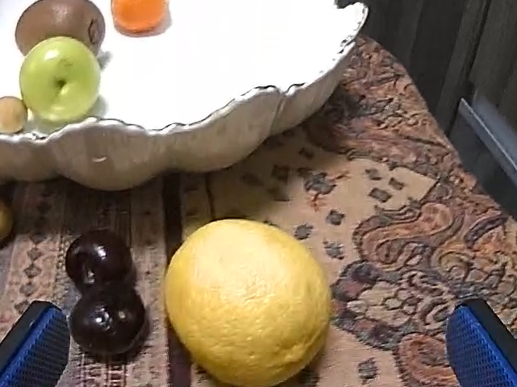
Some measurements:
In a 1x2 grid whose cells are indexed by decreasing x, which cell contains the tiny tan fruit at (10,114), column 0 or column 1? Return JSON. -> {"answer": "column 1"}
If a printed copy of the photo were rotated by 180 degrees twice, where would the tiny tan fruit at (10,114) be, left or right? Return JSON. -> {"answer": "left"}
